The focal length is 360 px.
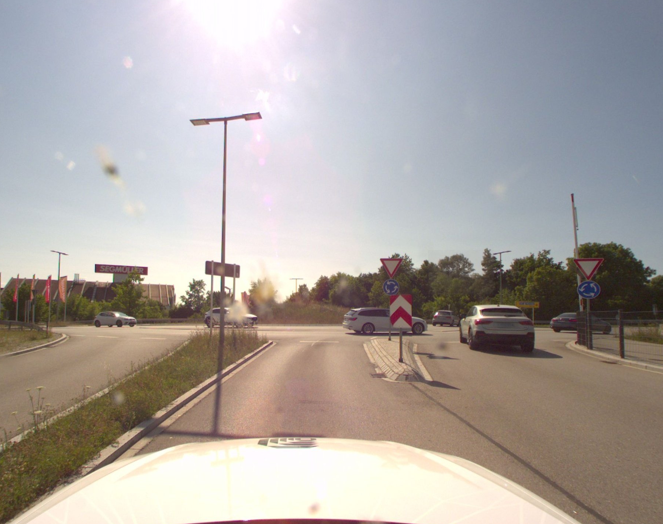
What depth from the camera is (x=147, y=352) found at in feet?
34.7

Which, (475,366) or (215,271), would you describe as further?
(215,271)

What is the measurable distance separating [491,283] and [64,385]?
77.1m

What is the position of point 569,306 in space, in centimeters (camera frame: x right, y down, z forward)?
(3197, 637, 5368)

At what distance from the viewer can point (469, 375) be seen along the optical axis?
25.7ft

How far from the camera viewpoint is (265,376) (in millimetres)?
7176

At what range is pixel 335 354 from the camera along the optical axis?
35.7 feet

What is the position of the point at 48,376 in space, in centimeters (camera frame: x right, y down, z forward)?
(-611, 241, 673)

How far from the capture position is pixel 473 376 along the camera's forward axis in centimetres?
760

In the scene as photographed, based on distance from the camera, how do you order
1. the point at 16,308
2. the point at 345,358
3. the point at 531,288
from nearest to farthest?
the point at 345,358
the point at 531,288
the point at 16,308

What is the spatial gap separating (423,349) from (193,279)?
222 ft

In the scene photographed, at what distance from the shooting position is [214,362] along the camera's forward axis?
779 centimetres

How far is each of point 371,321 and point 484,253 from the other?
64.0m

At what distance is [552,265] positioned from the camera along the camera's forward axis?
67.1m

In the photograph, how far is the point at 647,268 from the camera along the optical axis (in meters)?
64.0

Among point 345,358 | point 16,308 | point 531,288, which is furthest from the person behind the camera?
point 16,308

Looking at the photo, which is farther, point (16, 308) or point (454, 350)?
point (16, 308)

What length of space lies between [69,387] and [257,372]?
12.0 feet

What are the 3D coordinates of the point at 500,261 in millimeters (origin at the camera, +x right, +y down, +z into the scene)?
(30735, 362, 72259)

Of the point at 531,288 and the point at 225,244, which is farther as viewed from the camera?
the point at 531,288

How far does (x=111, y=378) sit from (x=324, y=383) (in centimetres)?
440

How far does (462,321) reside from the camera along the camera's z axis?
15.2m

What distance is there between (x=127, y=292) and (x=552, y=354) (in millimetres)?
59053
